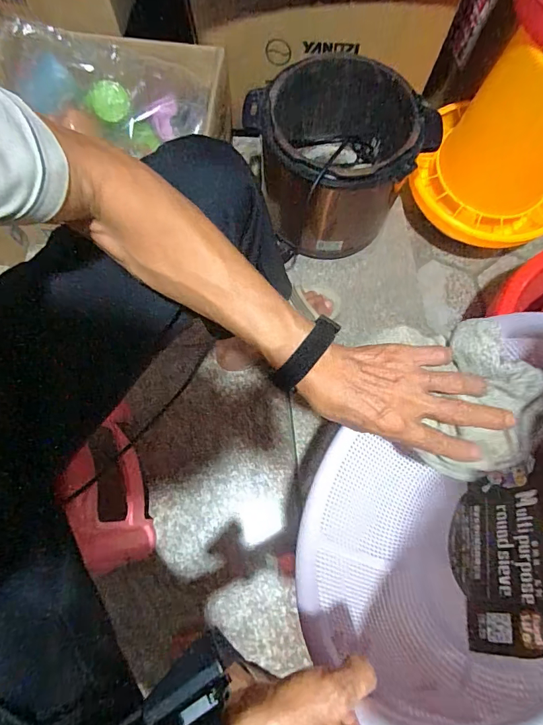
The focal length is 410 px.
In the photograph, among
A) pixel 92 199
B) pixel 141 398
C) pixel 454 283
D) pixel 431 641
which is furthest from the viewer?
pixel 454 283

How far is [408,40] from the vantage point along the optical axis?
2.511 ft

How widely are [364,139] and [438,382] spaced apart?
0.63 metres

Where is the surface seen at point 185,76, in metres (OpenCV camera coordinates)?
(-0.172, -0.571, 0.838)

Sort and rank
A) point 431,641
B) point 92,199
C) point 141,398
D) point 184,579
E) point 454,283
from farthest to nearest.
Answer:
point 454,283
point 141,398
point 184,579
point 431,641
point 92,199

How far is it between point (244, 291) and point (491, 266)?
0.81 meters

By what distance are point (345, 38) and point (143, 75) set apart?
396mm

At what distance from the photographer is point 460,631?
14.77 inches

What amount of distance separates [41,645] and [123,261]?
13.90 inches

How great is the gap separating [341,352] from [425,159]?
71.7 centimetres

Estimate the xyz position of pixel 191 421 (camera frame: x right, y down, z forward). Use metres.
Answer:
(-0.159, 0.119, 0.816)

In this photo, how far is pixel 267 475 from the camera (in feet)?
2.59

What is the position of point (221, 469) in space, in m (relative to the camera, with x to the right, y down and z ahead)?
(-0.097, 0.209, 0.788)

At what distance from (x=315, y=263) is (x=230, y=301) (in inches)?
22.55

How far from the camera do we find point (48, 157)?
0.871 ft

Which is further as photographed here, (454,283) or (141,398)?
(454,283)

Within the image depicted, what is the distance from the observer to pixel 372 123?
30.33 inches

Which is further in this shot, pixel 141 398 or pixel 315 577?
pixel 141 398

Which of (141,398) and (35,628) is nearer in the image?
(35,628)

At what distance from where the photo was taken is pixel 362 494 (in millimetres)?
485

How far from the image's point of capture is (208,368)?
0.84 metres

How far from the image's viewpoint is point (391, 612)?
0.40 metres

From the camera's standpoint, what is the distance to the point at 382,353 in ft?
1.20
